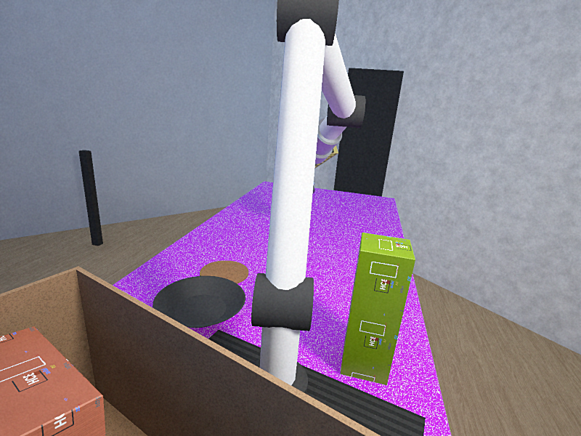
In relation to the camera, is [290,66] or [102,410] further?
[290,66]

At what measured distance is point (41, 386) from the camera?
0.721 ft

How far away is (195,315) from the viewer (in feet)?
1.780

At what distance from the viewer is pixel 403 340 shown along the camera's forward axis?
52.9cm

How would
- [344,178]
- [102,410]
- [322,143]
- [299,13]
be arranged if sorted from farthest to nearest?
[344,178] > [322,143] > [299,13] > [102,410]

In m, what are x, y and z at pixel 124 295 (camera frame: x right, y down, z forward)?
(-0.154, 0.072, 0.303)

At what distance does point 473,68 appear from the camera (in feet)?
7.012

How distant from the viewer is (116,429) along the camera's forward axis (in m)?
0.354

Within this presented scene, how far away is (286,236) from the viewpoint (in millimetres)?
340

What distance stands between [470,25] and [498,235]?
1.379 m

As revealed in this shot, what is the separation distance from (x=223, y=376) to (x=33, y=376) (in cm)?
13.0

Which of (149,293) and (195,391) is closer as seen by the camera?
(195,391)

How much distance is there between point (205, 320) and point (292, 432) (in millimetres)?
340

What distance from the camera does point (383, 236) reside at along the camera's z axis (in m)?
0.435

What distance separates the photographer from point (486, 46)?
6.756 feet

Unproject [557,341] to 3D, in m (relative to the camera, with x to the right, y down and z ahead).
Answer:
(1.634, 0.754, 2.004)

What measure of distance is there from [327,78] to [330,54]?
0.047m
